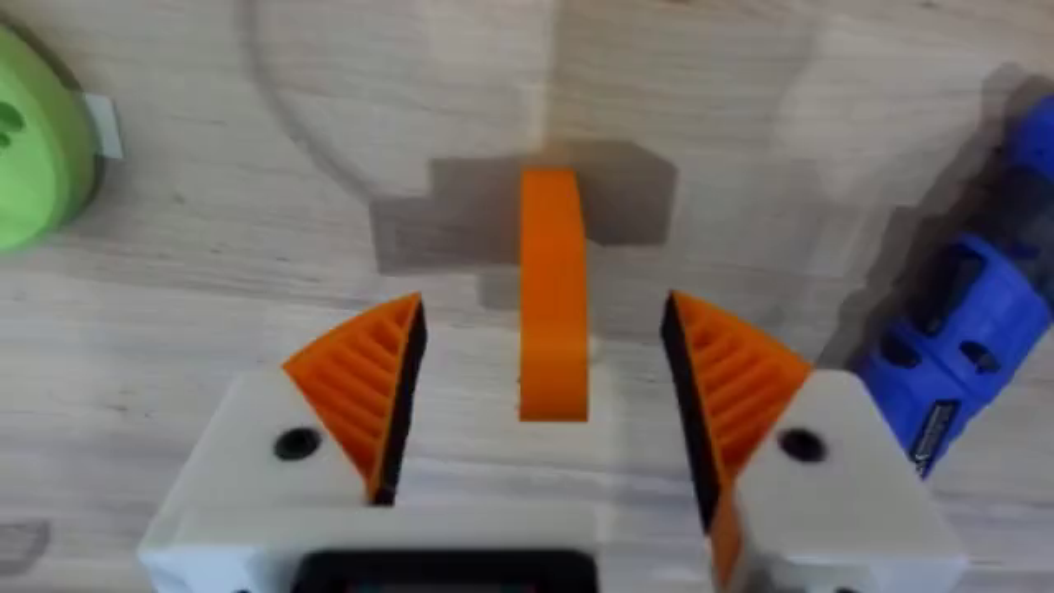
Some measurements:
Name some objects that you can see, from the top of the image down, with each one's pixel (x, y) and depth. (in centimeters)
1. green round object: [46, 132], 19.1 cm
2. blue plastic toy: [985, 298], 21.3 cm
3. orange rectangular block: [554, 338], 16.9 cm

